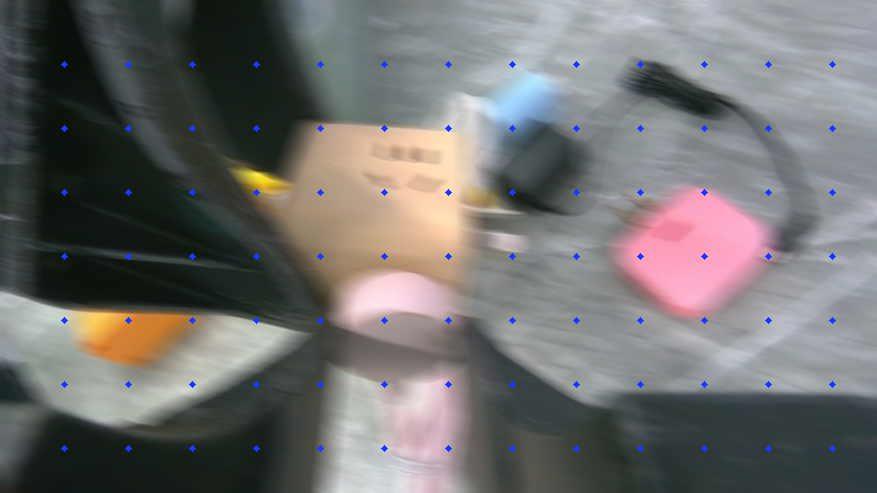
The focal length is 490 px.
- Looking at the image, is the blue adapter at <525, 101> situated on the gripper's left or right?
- Right
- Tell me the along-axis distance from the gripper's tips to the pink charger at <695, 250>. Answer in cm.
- 9.3 cm
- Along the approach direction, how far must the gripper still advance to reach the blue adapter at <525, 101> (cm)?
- 19.5 cm
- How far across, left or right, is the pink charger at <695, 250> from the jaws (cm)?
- Right by 15.3 cm
